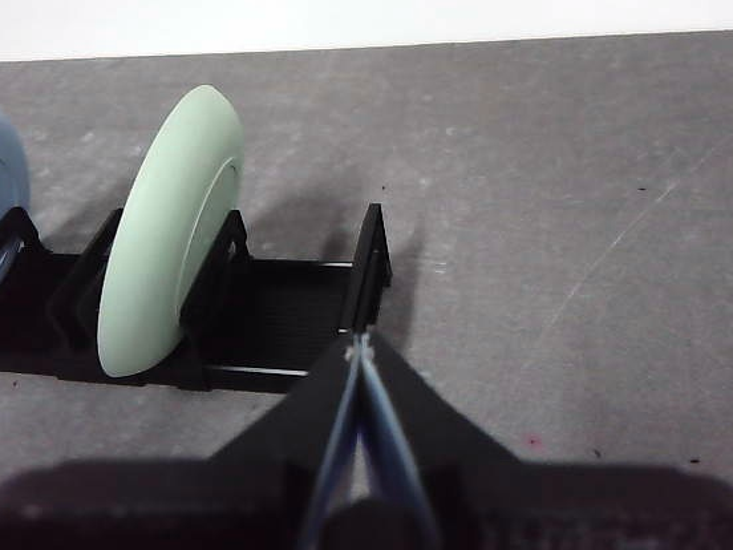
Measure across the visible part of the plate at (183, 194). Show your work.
Physical span: about 18.2 cm
Opposite edges: (110, 375), (224, 97)
Span in pixels = sqrt((224 - 110)^2 + (375 - 97)^2) = 300 px
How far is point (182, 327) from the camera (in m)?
0.397
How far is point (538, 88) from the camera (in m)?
0.657
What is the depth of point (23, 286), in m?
0.513
